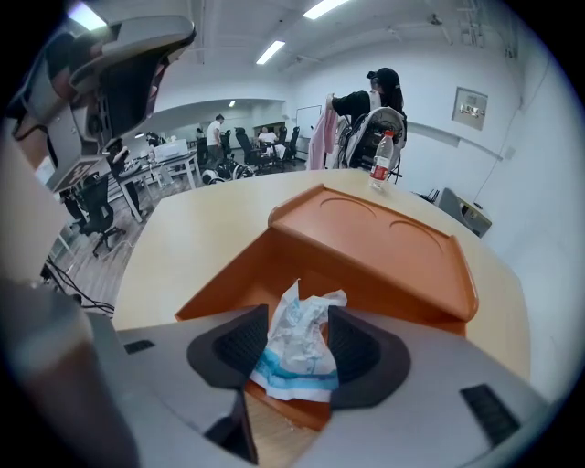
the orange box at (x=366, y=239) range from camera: 6 inches
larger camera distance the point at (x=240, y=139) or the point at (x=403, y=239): the point at (x=240, y=139)
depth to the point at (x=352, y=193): 17 inches
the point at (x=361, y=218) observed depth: 7 inches
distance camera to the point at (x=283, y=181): 19 inches
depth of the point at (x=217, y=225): 10 inches
